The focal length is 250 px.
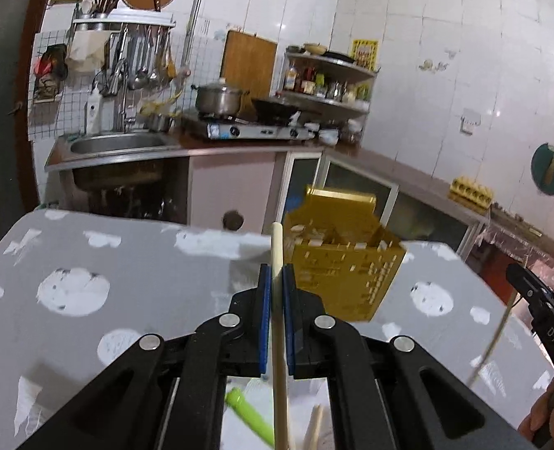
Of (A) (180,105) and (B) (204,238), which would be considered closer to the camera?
(B) (204,238)

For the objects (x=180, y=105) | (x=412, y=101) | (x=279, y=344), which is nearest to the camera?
(x=279, y=344)

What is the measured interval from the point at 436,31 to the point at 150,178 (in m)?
2.129

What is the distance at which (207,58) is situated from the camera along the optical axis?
1.304 meters

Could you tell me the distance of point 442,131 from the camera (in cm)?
144.5

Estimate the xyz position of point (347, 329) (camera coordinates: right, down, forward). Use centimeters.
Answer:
(2.1, 3.1, 6.9)

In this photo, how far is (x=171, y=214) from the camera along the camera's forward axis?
129.5 cm

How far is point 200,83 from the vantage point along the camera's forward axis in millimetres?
1373

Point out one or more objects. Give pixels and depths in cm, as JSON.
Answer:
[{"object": "sink counter", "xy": [119, 149], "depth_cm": 85.4}, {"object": "grey cloth", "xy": [69, 276], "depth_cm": 27.9}, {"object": "wooden chopstick", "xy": [278, 351], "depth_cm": 10.2}, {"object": "yellow perforated utensil holder", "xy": [344, 272], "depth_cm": 29.2}, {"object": "green-handled utensil", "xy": [249, 413], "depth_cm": 19.9}]

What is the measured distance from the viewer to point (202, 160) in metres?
1.078

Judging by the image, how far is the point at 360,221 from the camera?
0.349 meters

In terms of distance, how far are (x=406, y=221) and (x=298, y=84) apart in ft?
4.217

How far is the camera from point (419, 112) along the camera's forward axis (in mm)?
1535

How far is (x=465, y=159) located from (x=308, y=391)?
5.942ft

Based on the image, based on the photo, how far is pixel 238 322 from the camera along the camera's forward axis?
0.072 metres

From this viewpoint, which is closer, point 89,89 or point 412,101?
point 89,89

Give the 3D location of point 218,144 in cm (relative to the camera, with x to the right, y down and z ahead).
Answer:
(-26.7, -36.5, 110.8)

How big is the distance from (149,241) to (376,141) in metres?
1.903
